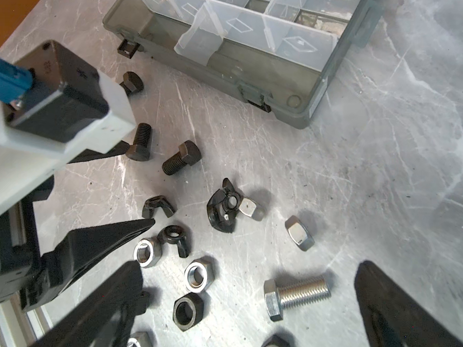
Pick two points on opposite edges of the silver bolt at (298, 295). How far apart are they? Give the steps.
Real size ~ 4.9 cm
Opposite edges: (265, 301), (329, 290)
Size in the image = sqrt((329 - 265)**2 + (301 - 290)**2) = 65 px
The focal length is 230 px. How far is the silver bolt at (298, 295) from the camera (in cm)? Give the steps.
Distance = focal length * real size / size in the image = 230 * 4.9 / 65 = 17.3 cm
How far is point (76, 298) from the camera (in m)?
0.253
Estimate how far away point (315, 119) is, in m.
0.235
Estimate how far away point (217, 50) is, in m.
0.296
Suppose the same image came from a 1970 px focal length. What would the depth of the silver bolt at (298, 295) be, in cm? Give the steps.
Distance = focal length * real size / size in the image = 1970 * 4.9 / 65 = 148.5 cm
